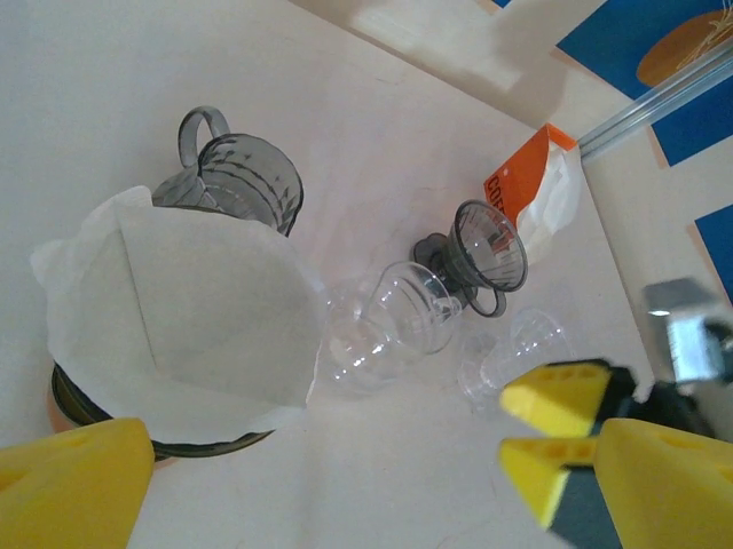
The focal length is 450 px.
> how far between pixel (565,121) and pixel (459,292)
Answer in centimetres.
My estimate is 55.3 centimetres.
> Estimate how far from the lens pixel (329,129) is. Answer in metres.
Maybe 0.514 metres.
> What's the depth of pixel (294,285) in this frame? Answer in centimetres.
21.0 centimetres, roughly.
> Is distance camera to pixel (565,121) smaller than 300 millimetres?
nope
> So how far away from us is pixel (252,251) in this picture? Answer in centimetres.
Its depth is about 19.9 centimetres.
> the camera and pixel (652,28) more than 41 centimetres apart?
yep
